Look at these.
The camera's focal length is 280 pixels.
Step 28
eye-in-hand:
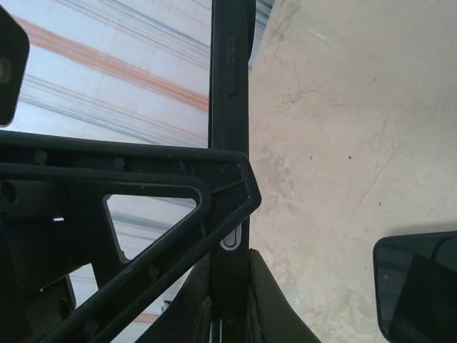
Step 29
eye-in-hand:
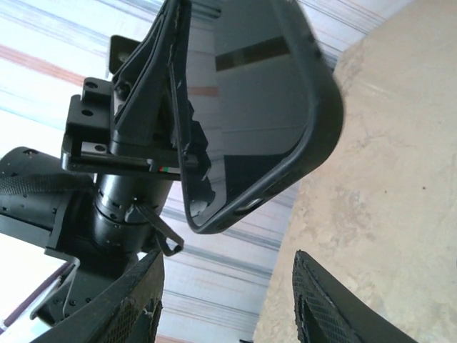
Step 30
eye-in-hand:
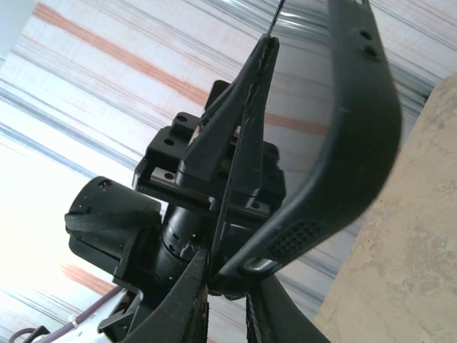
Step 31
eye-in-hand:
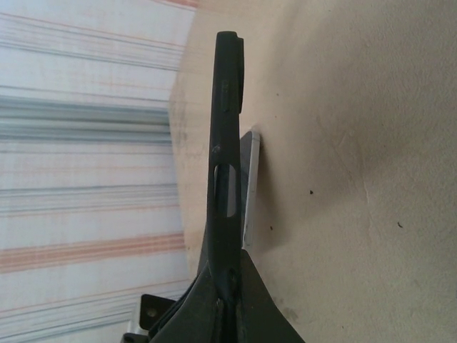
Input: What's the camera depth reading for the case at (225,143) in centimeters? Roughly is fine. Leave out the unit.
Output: 10
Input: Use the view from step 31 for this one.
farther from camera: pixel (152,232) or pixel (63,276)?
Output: pixel (152,232)
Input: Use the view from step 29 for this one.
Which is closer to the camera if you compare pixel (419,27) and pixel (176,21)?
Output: pixel (176,21)
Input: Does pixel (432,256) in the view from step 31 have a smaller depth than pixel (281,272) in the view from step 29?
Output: Yes
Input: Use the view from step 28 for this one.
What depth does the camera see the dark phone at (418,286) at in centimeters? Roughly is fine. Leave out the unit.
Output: 19
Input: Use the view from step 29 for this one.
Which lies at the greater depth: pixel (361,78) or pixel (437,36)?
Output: pixel (361,78)
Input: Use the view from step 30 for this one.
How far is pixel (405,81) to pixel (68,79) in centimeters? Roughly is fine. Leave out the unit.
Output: 81
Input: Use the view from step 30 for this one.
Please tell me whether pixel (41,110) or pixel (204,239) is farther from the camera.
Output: pixel (41,110)
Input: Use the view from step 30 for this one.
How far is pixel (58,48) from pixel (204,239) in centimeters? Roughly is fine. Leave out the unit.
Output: 73
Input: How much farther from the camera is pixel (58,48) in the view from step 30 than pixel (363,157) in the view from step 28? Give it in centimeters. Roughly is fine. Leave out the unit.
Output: 42
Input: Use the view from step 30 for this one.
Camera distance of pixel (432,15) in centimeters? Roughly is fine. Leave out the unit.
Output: 48
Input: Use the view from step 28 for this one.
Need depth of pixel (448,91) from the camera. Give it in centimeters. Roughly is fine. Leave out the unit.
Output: 22
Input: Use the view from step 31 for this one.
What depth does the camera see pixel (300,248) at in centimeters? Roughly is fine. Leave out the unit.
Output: 20
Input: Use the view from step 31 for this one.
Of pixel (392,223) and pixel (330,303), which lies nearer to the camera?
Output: pixel (392,223)
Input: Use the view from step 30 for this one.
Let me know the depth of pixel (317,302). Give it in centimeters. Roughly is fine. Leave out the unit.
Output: 68
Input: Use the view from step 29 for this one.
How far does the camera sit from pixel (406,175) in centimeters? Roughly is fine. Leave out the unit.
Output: 36
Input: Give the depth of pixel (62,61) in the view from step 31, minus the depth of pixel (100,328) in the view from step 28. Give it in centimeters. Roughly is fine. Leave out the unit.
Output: 37
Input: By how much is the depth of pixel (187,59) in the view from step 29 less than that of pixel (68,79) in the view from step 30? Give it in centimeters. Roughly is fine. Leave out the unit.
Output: 55
